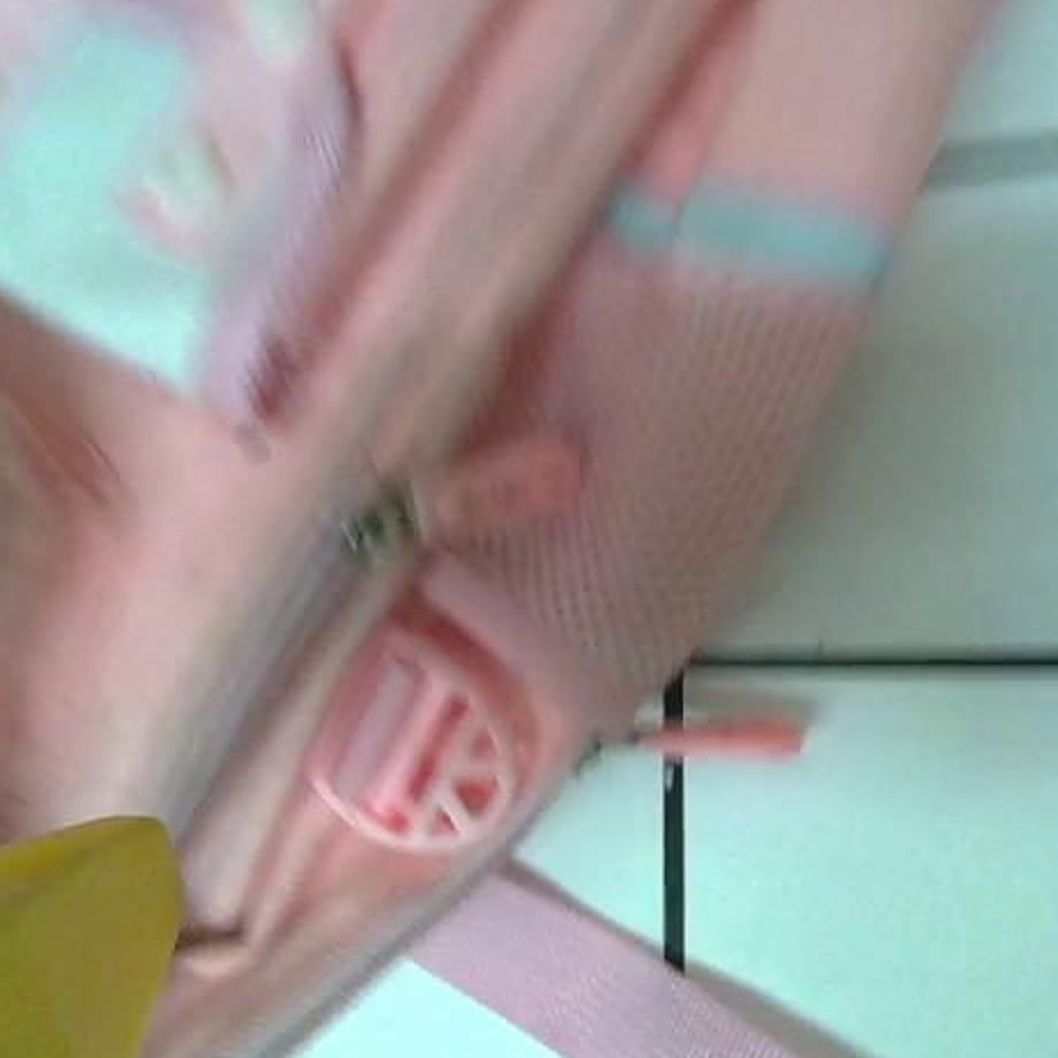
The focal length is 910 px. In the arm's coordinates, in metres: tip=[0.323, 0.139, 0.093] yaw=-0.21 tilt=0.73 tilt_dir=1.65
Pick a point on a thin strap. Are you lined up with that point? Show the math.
Thin strap: at (580, 987)
Going straight down, the gripper lands at: (726, 806)
Error right in the image ≈ -0.030 m
Error up in the image ≈ -0.034 m
Image right, in the arm's axes = (cos(yaw), sin(yaw)) = (cos(-0.21), sin(-0.21)) = (0.978, -0.208)
Image up, in the arm's axes = (-sin(yaw), cos(yaw)) = (0.208, 0.978)
Move = error right × image right + error up × image up = -0.030 × (0.978, -0.208) + (-0.034) × (0.208, 0.978) = (-0.036, -0.027) m
Target = tip + move = (0.323, 0.139) + (-0.036, -0.027) = (0.287, 0.112) m
Length of the move = √((-0.036)² + (-0.027)²) = 0.045 m
Lined up (within 0.02 m)? 0.045 ≥ 0.02, so no
